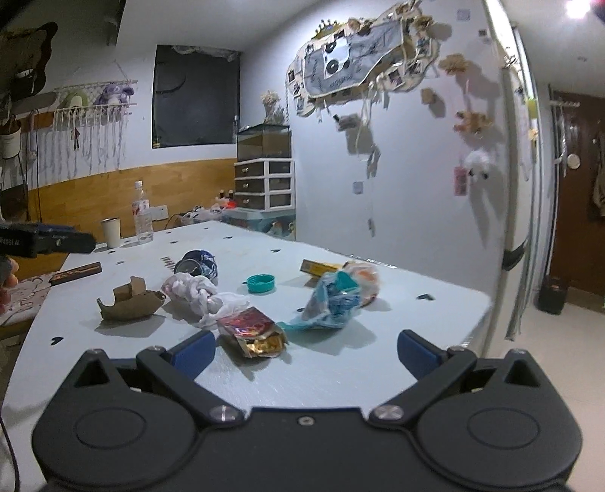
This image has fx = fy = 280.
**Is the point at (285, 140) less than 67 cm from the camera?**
no

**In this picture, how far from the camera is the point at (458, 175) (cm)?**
83.6

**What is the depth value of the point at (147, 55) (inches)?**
49.2

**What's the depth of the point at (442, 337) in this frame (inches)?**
12.2

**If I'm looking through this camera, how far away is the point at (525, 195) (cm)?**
84.3

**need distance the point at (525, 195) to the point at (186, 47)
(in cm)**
224.5

